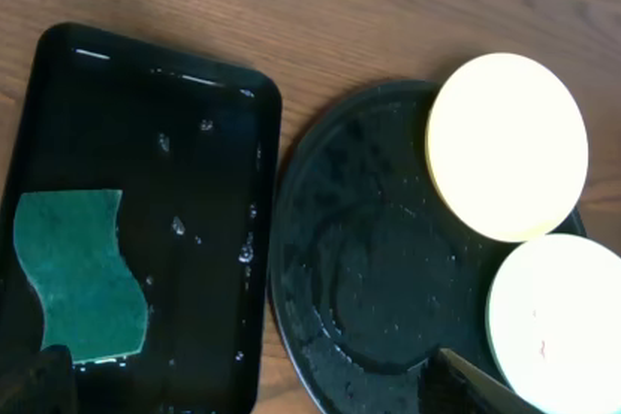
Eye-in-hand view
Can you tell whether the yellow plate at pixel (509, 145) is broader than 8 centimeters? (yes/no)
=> yes
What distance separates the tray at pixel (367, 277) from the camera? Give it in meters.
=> about 0.428 meters
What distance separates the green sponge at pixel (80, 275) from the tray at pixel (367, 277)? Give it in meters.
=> about 0.239 meters
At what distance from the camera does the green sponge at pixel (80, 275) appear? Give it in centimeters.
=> about 34.5 centimeters
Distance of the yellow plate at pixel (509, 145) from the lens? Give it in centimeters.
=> about 49.4 centimeters
